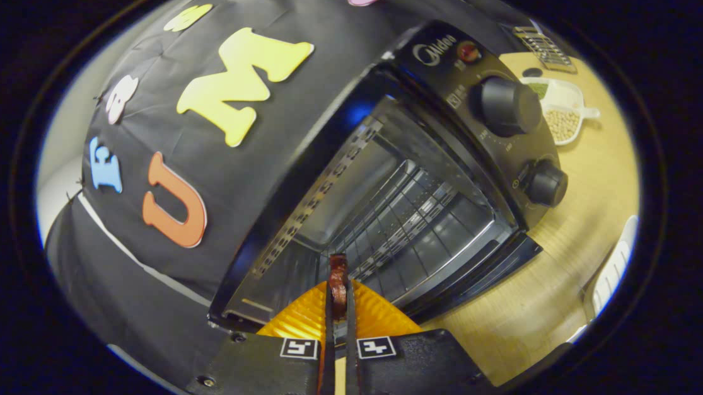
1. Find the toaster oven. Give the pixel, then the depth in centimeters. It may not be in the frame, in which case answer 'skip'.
(410, 181), 30.6 cm
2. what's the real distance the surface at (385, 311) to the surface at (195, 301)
~96.1 cm
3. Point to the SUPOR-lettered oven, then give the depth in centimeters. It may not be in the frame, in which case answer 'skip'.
skip
